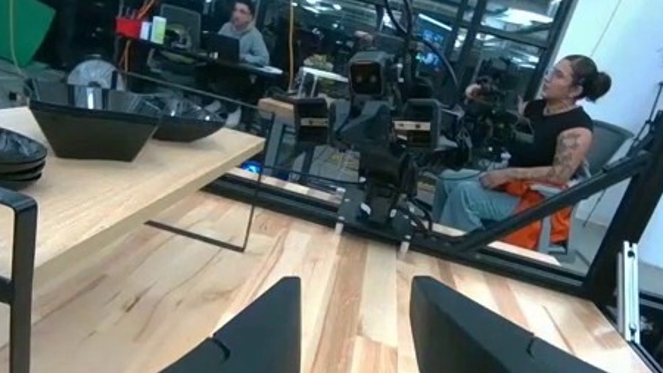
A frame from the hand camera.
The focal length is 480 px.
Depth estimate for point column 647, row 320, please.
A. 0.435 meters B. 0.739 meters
B
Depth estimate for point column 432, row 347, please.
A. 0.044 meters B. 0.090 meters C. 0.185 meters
B
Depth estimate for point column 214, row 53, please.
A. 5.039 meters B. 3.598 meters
B
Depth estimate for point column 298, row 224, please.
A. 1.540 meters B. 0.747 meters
B
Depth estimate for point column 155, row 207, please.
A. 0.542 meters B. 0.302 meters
B
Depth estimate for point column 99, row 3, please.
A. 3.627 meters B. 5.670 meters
A
